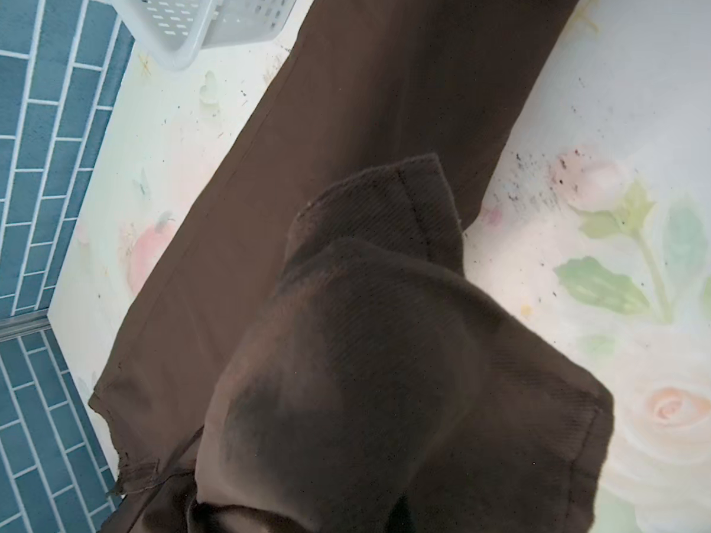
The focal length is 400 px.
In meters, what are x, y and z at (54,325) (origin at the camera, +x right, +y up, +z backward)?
(-0.660, -0.120, -0.886)

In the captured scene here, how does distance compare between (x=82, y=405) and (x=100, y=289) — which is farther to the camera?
(x=82, y=405)

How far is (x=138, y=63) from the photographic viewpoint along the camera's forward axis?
0.52 meters

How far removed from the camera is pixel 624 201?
0.769 feet

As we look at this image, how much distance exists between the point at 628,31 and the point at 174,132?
472mm

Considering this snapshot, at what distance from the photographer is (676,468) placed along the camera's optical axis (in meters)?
0.25

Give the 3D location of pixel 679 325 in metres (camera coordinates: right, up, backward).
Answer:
(0.187, -0.031, -0.231)

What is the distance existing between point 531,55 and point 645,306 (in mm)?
157

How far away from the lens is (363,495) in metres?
0.07

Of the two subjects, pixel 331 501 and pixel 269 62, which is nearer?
pixel 331 501

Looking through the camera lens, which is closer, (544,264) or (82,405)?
(544,264)

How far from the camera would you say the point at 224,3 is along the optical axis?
0.28m

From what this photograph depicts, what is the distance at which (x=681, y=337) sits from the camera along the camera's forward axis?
0.23 m

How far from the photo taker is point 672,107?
0.699 ft

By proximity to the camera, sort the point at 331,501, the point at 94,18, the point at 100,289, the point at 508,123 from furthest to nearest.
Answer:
the point at 100,289
the point at 94,18
the point at 508,123
the point at 331,501

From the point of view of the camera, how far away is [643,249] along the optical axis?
0.23m

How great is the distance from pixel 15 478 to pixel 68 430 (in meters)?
0.10

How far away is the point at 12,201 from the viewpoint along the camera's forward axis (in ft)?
2.15

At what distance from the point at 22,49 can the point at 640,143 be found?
0.64 meters

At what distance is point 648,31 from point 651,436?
223mm

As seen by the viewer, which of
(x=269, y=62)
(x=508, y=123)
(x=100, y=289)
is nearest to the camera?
(x=508, y=123)

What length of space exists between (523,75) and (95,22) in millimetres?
518

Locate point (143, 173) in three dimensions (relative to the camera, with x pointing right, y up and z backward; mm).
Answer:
(-297, 123, -557)
